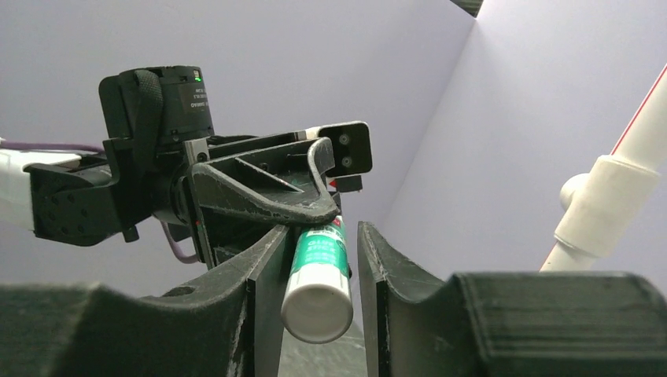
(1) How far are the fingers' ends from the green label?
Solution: The green label is 3.4 cm away.
